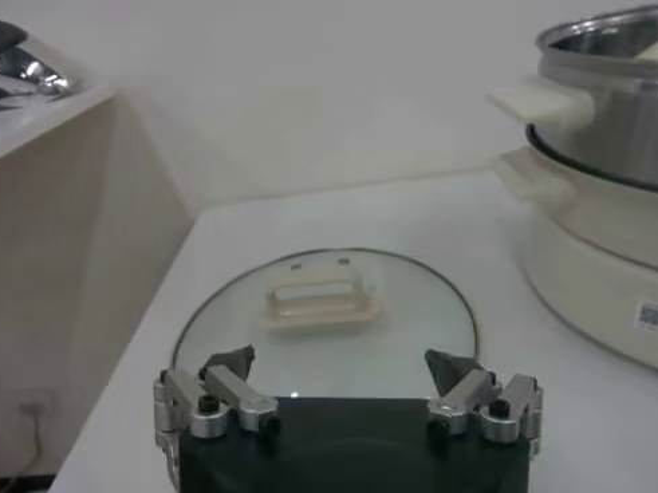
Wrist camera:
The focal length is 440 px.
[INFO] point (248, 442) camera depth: 13.9 cm
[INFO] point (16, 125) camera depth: 44.6 cm
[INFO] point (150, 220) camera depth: 72.3 cm
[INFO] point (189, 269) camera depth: 54.6 cm
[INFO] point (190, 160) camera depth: 67.0 cm
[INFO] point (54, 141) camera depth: 65.3 cm
